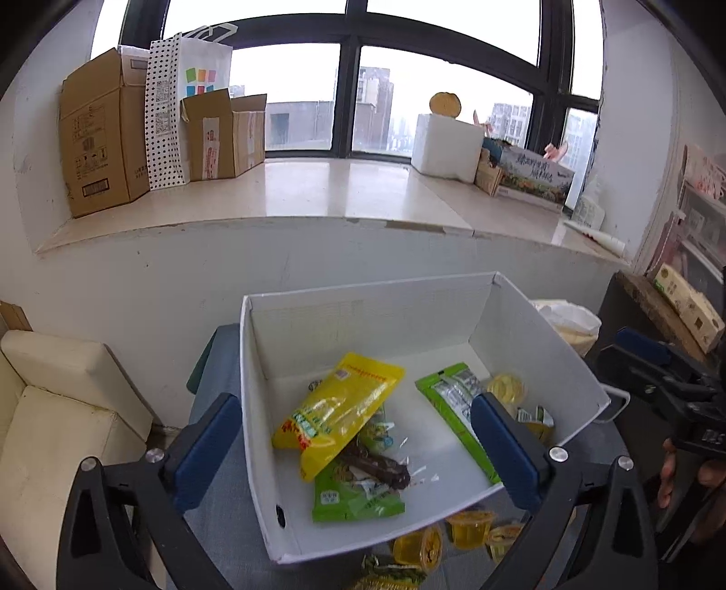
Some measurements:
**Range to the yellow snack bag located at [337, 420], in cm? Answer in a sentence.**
The camera's distance to the yellow snack bag located at [337, 420] comes out to 22.0 cm.

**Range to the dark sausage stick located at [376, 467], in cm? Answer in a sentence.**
The camera's distance to the dark sausage stick located at [376, 467] comes out to 20.9 cm.

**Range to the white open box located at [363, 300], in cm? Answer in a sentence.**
The camera's distance to the white open box located at [363, 300] comes out to 26.9 cm.

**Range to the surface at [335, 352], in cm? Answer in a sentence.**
The camera's distance to the surface at [335, 352] comes out to 30.2 cm.

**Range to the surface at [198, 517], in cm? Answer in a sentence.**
The camera's distance to the surface at [198, 517] comes out to 17.2 cm.

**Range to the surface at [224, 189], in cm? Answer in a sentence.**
The camera's distance to the surface at [224, 189] comes out to 46.2 cm.

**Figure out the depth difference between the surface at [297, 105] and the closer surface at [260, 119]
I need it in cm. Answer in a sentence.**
The surface at [297, 105] is farther from the camera than the surface at [260, 119] by 9.6 cm.

